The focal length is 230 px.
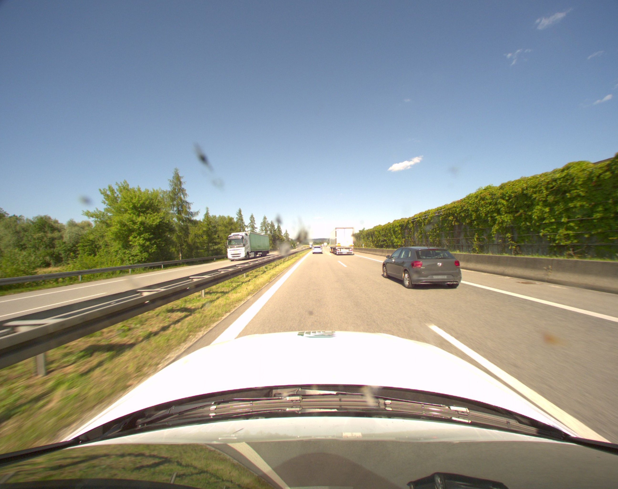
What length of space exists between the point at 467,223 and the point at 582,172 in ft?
22.6

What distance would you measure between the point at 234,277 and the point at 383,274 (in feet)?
22.8

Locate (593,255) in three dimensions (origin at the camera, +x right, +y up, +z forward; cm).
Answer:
(1073, -46, 884)

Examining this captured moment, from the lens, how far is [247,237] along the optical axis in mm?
32802

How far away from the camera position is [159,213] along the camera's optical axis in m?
23.5

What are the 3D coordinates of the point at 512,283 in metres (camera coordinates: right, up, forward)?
(7.28, -1.46, 8.47)

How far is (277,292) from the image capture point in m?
7.52

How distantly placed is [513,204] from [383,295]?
10.7 m

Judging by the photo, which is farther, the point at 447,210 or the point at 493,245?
the point at 447,210

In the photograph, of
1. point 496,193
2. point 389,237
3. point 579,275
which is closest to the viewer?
point 579,275

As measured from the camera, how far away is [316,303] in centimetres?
610

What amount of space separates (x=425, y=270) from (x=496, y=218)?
10.1 metres

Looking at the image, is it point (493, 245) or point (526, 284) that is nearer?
point (526, 284)

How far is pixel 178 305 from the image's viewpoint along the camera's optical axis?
5.95 m

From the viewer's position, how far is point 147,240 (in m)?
22.9

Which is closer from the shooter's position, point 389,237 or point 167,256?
point 167,256

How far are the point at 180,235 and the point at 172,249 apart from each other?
216 cm

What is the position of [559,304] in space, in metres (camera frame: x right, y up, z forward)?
(5.92, -1.44, 5.56)

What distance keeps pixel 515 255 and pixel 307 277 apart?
30.3 ft

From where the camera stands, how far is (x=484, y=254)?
1376 centimetres

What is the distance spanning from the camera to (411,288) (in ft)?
26.0

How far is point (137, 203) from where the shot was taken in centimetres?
2181

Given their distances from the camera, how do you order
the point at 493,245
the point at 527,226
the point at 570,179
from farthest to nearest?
the point at 493,245 > the point at 527,226 > the point at 570,179
